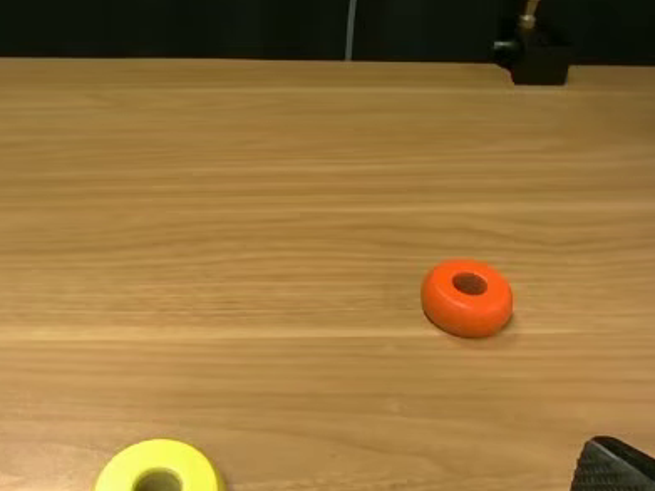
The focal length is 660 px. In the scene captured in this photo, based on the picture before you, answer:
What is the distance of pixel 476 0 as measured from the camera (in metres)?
0.68

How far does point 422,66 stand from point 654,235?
270 mm

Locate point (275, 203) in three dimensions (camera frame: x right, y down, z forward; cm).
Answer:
(-3.3, -2.6, 40.8)

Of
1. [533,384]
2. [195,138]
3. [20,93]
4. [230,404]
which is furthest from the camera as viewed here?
[20,93]

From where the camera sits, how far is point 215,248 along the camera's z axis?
36.6 cm

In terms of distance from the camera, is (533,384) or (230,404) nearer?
(230,404)

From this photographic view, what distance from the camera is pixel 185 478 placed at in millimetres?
225

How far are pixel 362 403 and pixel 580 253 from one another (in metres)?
0.18

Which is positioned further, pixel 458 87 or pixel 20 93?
pixel 458 87

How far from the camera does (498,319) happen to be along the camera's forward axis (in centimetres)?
32.1

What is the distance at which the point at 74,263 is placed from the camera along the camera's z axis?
343mm

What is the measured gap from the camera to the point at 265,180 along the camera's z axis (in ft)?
1.41

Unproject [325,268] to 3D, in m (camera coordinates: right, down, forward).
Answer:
(-0.002, 0.013, 0.360)

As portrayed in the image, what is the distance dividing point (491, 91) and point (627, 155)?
12.7cm

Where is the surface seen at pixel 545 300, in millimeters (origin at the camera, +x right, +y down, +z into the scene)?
(112, 29, 356)

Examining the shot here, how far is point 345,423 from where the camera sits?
27.8 centimetres

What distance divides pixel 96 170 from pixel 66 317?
0.468ft

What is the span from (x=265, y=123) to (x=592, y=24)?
0.41 meters

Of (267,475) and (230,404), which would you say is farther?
(230,404)

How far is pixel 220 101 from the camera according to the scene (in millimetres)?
518

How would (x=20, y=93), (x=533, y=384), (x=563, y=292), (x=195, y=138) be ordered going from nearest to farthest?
(x=533, y=384) < (x=563, y=292) < (x=195, y=138) < (x=20, y=93)

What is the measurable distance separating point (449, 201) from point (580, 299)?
0.10 metres

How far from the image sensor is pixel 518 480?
265mm
